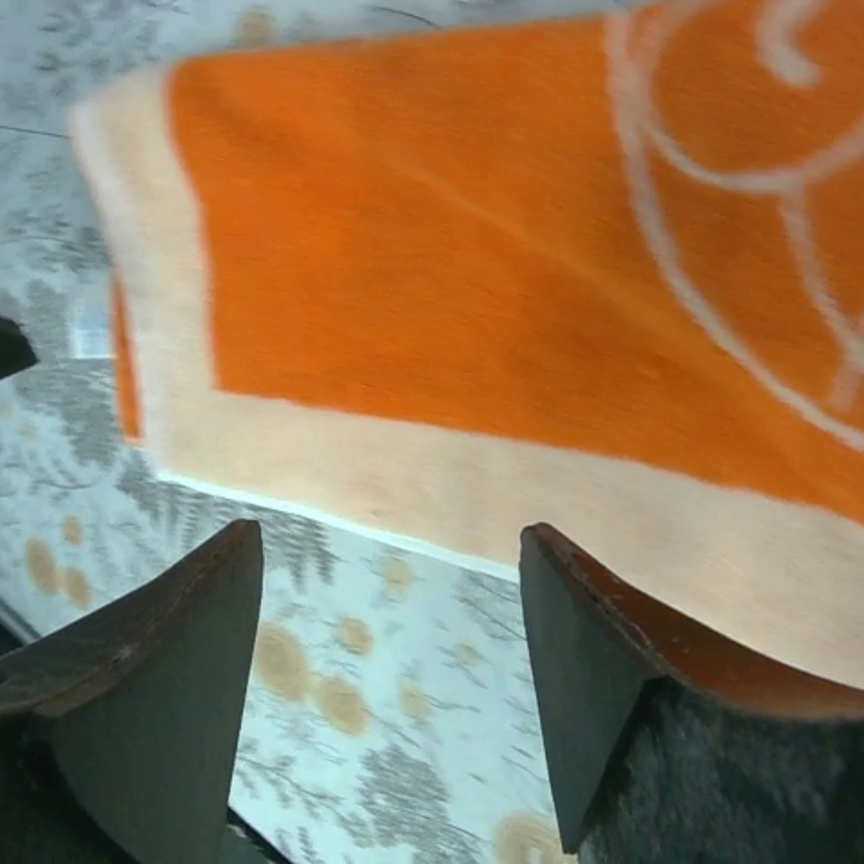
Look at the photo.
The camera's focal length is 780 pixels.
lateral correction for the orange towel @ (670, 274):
right
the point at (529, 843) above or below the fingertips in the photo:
below
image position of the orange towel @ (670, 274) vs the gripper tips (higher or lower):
higher
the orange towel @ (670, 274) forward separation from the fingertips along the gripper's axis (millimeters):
78
